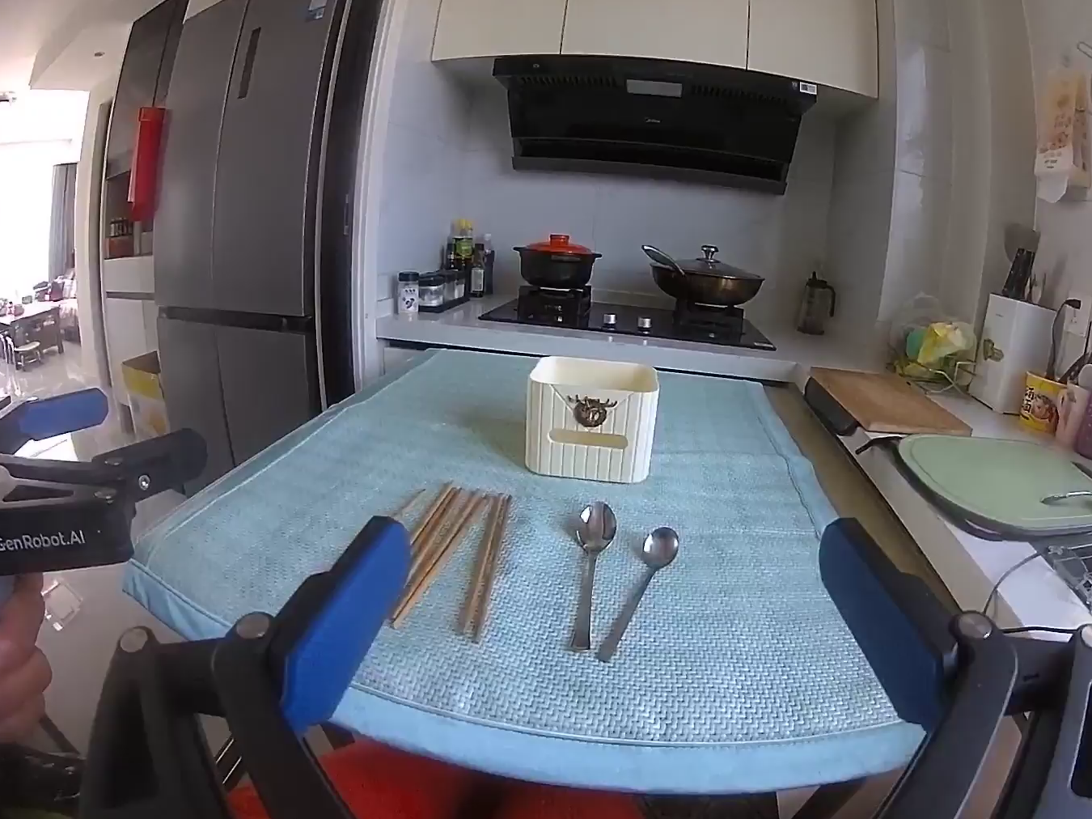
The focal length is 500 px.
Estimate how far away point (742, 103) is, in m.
1.259
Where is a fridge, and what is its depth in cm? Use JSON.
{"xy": [236, 244], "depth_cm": 107.9}
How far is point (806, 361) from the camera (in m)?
1.112
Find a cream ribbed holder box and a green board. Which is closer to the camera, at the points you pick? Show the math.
Cream ribbed holder box: pixel (590, 412), depth ≈ 59.7 cm
Green board: pixel (995, 485), depth ≈ 48.4 cm
Depths: 48.4 < 59.7
Answer: green board
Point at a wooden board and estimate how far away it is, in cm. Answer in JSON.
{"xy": [878, 401], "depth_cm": 77.7}
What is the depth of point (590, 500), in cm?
57.0
